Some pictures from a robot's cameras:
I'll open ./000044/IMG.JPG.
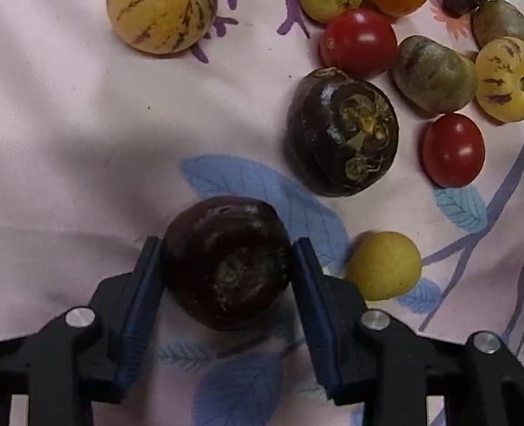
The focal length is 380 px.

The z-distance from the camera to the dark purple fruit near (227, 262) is 11 centimeters.
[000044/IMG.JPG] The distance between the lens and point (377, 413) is 6 centimeters.
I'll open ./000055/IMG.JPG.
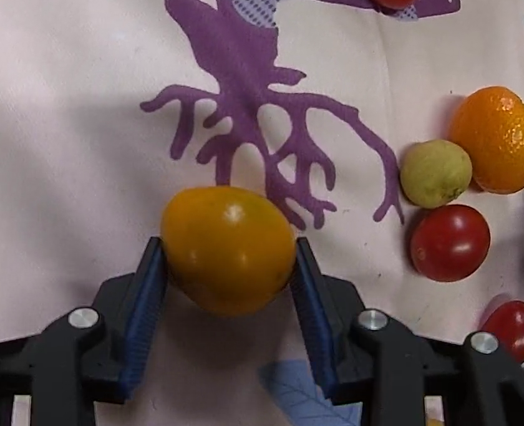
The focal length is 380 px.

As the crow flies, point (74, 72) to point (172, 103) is 4 centimeters.
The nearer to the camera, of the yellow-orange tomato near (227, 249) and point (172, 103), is the yellow-orange tomato near (227, 249).
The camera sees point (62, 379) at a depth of 6 centimeters.
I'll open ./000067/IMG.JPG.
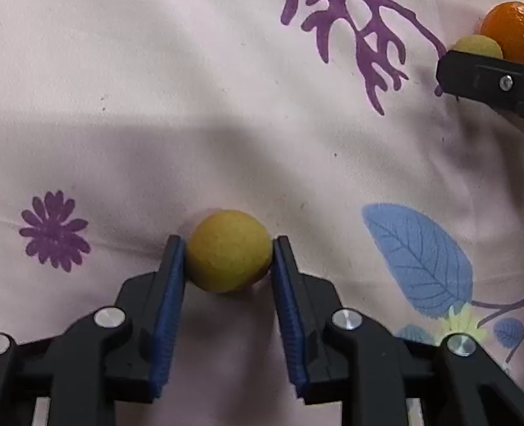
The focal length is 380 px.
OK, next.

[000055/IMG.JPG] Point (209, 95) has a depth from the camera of 13 centimeters.
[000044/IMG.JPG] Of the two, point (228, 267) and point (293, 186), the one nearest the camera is point (228, 267).
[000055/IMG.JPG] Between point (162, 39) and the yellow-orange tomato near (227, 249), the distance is 9 centimeters.
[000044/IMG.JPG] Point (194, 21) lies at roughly 12 centimeters from the camera.
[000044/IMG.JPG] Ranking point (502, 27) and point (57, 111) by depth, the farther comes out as point (502, 27).
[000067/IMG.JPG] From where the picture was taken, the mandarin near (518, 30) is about 15 centimeters away.
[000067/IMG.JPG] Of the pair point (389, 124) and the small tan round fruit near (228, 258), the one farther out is point (389, 124).
